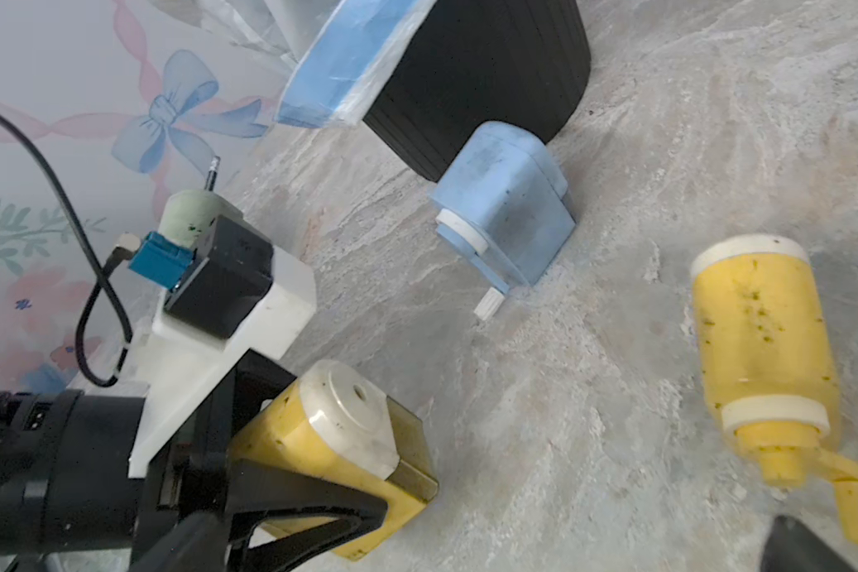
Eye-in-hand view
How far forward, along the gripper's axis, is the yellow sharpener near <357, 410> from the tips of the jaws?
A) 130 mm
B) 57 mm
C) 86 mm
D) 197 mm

A) 130 mm

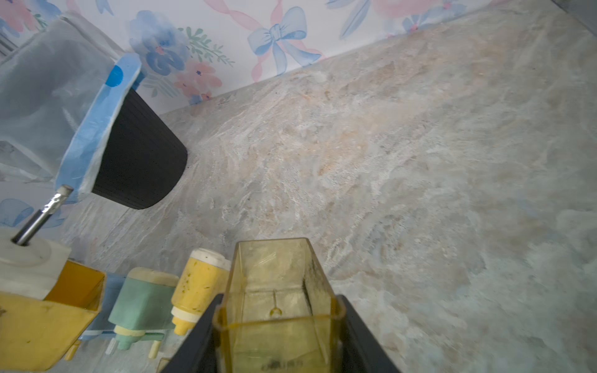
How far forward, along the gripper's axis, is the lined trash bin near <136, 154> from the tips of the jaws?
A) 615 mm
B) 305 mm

B) 305 mm

